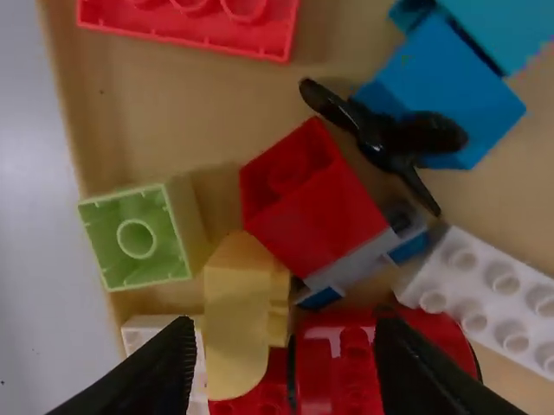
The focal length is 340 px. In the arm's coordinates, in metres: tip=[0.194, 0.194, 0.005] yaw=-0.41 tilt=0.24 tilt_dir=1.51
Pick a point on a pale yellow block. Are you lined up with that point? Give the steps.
Pale yellow block: at (238, 319)
Spot straight below the gripper: (288, 313)
Error right in the picture: about -0.016 m
Error up in the picture: about -0.001 m
Picture right, in the arm's axes = (cos(yaw), sin(yaw)) = (cos(-0.41), sin(-0.41)) = (0.917, -0.399)
Picture up, in the arm's axes = (-sin(yaw), cos(yaw)) = (0.399, 0.917)
Move = error right * picture right + error up * picture up = -0.016 * (0.917, -0.399) + (-0.001) * (0.399, 0.917) = (-0.015, 0.005) m
Target = tip + move = (0.194, 0.194) + (-0.015, 0.005) = (0.179, 0.199) m
Distance to move = sqrt((-0.015)^2 + 0.005^2) = 0.016 m
Lined up (within 0.02 m)? 0.016 < 0.02, so yes
